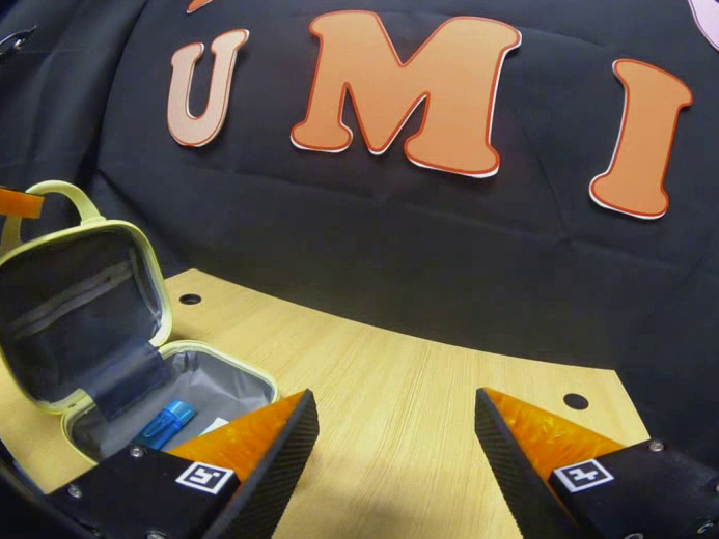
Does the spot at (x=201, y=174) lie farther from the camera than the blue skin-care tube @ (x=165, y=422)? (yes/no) Yes
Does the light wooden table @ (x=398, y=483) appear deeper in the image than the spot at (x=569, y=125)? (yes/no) No
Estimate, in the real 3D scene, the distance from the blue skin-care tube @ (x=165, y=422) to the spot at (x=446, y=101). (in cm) About 64.8cm
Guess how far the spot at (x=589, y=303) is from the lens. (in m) About 0.493m
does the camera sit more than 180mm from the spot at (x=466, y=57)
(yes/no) Yes
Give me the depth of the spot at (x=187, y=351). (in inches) About 17.7in
